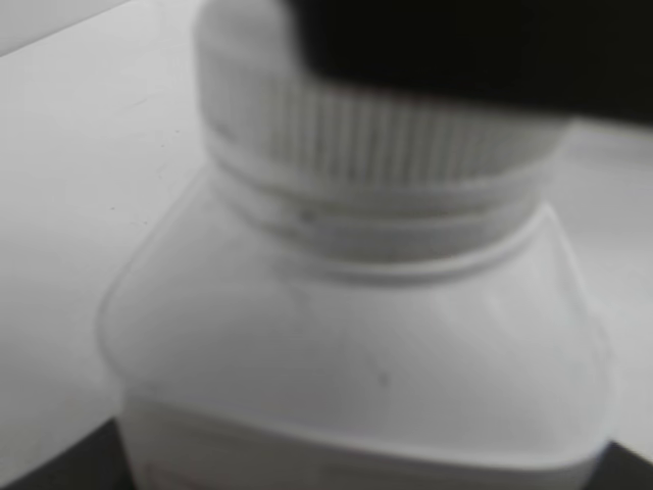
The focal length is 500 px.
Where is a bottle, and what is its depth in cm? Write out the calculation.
Location: (320, 273)
Edges: (145, 244), (566, 244)
Size in pixels = 566 - 145 = 421 px
Physical size ≈ 18.4 cm
Distance from the camera = focal length · physical size / size in pixels = 500 · 18.4 / 421 = 21.9 cm
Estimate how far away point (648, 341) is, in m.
0.180
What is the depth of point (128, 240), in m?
0.220
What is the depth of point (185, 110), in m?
0.334
